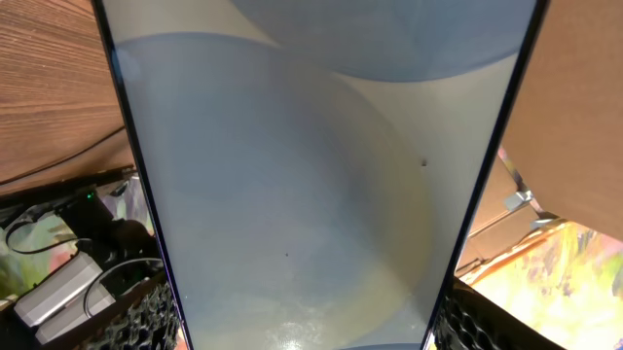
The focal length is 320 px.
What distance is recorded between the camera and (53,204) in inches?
19.17

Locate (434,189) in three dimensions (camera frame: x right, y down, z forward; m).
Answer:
(0.028, 0.003, 0.073)

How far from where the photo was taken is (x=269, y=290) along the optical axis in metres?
0.09

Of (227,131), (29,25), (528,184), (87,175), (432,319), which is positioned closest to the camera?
(227,131)

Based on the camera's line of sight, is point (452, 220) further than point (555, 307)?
No

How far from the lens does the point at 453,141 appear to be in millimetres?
67

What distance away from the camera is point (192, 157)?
70 millimetres

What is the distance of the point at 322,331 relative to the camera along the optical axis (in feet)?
0.31

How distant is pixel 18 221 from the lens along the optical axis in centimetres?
44.8

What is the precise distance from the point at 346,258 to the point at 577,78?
60.0 cm

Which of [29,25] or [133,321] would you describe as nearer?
[133,321]

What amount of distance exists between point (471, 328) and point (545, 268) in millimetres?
1238

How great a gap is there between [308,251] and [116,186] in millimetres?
654

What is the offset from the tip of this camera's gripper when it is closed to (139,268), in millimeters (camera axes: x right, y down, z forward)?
(-282, 119, 419)

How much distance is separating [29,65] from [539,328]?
1.43m

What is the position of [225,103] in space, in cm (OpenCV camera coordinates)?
(-1.8, -1.5, 6.4)

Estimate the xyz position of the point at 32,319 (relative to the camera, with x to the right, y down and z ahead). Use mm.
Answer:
(-489, 251, 548)

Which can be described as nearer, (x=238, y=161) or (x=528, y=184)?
(x=238, y=161)

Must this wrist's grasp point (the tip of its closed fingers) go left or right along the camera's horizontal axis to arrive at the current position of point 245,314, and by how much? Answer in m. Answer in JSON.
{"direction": "left", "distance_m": 0.018}

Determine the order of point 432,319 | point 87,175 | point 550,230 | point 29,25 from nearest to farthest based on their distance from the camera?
point 432,319 < point 29,25 < point 87,175 < point 550,230

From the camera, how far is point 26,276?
47.86 inches

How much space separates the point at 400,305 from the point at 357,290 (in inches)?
0.54

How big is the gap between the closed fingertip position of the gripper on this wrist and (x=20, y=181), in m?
0.51

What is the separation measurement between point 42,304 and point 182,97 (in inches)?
27.31

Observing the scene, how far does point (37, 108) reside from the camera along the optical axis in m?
0.31

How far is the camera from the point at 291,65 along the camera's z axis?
0.197 ft

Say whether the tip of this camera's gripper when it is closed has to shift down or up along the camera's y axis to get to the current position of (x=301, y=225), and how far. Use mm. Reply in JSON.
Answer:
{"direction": "up", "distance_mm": 22}
